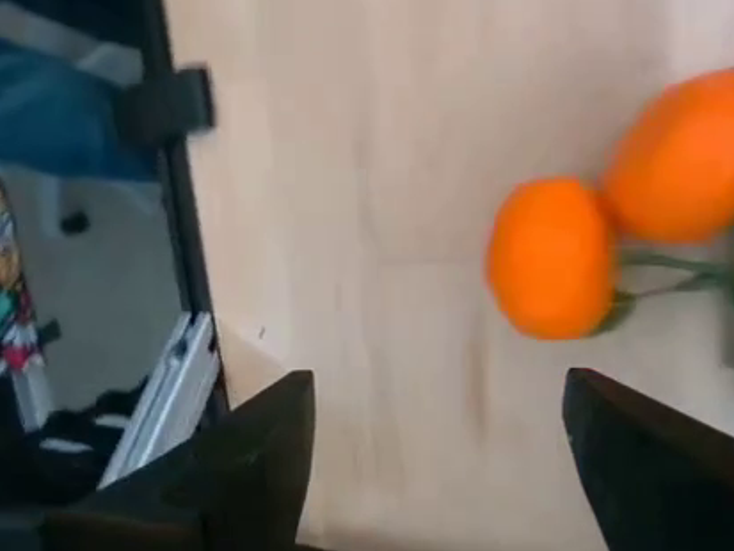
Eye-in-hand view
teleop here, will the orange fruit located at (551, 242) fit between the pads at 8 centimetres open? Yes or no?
Yes
